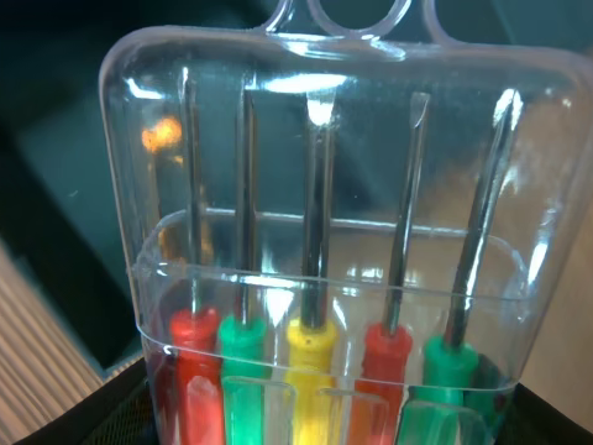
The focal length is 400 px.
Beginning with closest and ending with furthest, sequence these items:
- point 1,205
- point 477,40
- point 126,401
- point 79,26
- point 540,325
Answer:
1. point 126,401
2. point 1,205
3. point 79,26
4. point 477,40
5. point 540,325

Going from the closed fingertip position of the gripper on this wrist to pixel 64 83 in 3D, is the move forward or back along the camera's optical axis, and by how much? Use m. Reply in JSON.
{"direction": "forward", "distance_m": 0.178}

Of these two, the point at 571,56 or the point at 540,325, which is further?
the point at 540,325

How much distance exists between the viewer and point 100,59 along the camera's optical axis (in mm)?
270

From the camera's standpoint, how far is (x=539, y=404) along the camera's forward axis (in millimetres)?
64

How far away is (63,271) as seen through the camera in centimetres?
24.6

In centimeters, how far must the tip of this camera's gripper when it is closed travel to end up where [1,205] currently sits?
21.9

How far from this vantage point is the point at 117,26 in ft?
0.884

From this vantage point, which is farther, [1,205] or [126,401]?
[1,205]

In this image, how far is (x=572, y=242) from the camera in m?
0.320

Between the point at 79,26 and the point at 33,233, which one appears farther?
the point at 79,26

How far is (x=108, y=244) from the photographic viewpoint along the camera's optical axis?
29.0 centimetres

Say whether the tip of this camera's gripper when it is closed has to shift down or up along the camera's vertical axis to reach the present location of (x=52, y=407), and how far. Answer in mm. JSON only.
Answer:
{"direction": "down", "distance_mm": 103}

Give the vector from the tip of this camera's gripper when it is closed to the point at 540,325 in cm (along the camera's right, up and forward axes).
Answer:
(20.0, -5.2, 22.9)

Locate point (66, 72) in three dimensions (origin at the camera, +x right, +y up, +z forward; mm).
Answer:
(-153, 100, 272)

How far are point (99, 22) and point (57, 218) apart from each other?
132 mm

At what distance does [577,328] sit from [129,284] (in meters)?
0.369

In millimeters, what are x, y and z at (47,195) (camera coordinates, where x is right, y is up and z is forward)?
(-168, 18, 278)

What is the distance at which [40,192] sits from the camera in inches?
10.69

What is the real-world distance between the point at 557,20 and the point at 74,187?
0.377m

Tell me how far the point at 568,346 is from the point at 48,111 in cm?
44.5

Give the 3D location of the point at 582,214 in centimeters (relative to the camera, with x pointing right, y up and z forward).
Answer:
(23.7, 0.7, 31.8)

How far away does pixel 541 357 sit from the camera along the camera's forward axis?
1.085ft

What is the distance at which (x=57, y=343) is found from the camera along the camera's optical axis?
299 millimetres

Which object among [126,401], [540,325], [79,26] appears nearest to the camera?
[126,401]

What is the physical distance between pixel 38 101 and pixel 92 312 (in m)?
0.145

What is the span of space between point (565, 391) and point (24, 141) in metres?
0.471
